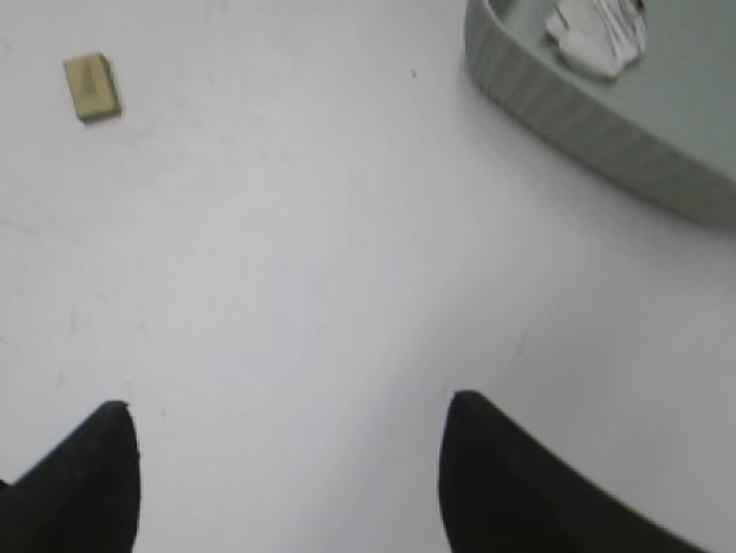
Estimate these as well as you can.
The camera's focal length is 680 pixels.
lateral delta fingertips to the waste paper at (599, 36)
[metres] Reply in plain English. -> Compared with the fingertips, the waste paper at (599, 36) sits off to the side by 0.158 metres to the right.
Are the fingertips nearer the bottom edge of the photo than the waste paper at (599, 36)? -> Yes.
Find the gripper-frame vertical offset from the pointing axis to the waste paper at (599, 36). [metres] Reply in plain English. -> The up/down offset of the waste paper at (599, 36) from the tool axis, in gripper coordinates, is 0.055 metres up.
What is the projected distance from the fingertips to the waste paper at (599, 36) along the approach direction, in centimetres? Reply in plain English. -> Moving straight along its axis, the tool tip reaches the level of the waste paper at (599, 36) after 25.8 centimetres.
